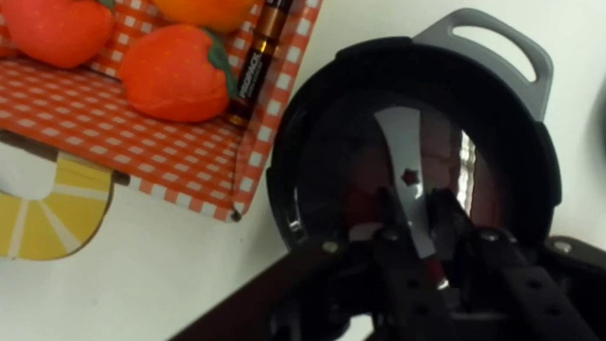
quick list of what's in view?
black pot, checkered box, toy fruit, battery, gripper
what is distance between the point at 404,141 and the point at 86,5
Give it in meters. Just the number.
0.164
Tell me the distance from the viewpoint to the point at 366,179. Give it in meters. Just the number.
0.179
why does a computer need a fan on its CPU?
The fan moves heat away from the CPU so it doesn't overheat or slow down.
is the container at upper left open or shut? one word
Open
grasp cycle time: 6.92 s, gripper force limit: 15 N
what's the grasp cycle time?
6.92 s
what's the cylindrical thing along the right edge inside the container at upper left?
It's a black and copper-colored battery.
From where this photo was taken, how far away is the point at 404,141? Give it in meters. Just the number.
0.175
Using depth, how far is the point at 256,90 from the point at 96,293? Give it in meters. Just the number.
0.168
